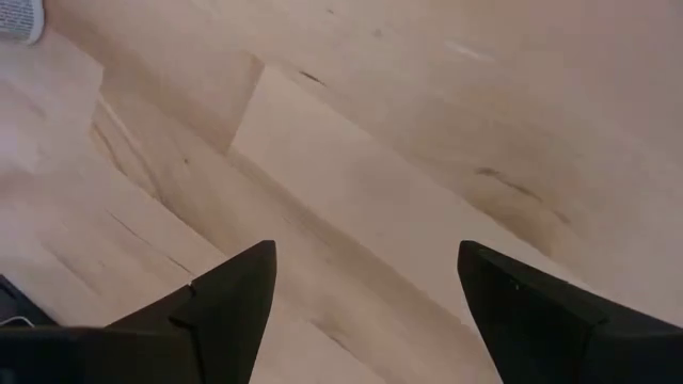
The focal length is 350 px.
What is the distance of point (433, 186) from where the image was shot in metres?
0.131

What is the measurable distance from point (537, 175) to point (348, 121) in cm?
7.0

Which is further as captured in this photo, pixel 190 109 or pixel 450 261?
pixel 190 109

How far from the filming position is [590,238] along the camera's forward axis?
11.7cm

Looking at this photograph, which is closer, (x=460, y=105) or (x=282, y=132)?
(x=460, y=105)

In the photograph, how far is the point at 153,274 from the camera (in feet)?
0.652

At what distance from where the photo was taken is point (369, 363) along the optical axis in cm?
16.2

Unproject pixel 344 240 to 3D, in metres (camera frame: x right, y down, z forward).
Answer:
(0.002, 0.020, 0.150)

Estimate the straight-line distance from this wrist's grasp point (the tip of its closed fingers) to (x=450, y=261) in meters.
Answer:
0.043

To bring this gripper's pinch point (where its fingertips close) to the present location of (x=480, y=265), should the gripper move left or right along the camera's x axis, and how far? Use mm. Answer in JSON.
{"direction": "right", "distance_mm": 27}

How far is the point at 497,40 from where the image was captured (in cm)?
11.1

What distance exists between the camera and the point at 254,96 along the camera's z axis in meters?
0.147

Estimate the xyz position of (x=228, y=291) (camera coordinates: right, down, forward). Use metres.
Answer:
(-0.023, 0.020, 0.071)

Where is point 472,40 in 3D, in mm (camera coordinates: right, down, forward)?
(44, -51, 114)

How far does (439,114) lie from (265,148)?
7.4cm

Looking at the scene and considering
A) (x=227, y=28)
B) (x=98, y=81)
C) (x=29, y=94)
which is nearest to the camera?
(x=227, y=28)

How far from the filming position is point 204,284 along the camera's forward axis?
0.245 ft

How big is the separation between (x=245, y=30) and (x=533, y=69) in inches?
4.24

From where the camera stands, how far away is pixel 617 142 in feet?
0.352

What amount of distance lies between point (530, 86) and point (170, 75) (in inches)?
5.87

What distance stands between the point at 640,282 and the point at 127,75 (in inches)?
9.00

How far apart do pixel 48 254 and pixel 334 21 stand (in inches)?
9.54

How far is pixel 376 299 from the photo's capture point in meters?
0.152

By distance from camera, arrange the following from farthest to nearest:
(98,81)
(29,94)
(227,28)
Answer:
(29,94) → (98,81) → (227,28)

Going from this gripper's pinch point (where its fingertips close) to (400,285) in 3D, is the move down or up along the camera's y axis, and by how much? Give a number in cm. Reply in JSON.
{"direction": "down", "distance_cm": 2.0}

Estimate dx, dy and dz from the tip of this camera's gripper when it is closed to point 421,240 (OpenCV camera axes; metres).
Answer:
(0.022, 0.000, 0.029)

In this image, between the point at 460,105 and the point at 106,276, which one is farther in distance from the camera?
the point at 106,276
